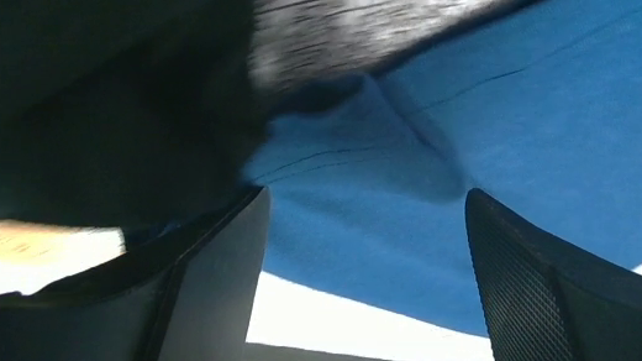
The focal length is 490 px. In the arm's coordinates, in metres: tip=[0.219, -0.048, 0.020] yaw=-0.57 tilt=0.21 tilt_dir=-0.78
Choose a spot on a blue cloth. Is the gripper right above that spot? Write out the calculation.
Blue cloth: pixel (608, 108)
Going straight down, the gripper lands at: (358, 178)
Error right in the image ≈ 0.080 m
Error up in the image ≈ 0.016 m
Image right, in the arm's axes = (cos(yaw), sin(yaw)) = (cos(-0.57), sin(-0.57)) = (0.842, -0.540)
Image up, in the arm's axes = (-sin(yaw), cos(yaw)) = (0.540, 0.842)
Move = error right * image right + error up * image up = 0.080 * (0.842, -0.540) + 0.016 * (0.540, 0.842) = (0.076, -0.030) m
Target = tip + move = (0.219, -0.048) + (0.076, -0.030) = (0.295, -0.078) m
Distance to move = sqrt(0.076^2 + (-0.030)^2) = 0.082 m
Lined up (within 0.02 m)? 0.082 >= 0.02, so no
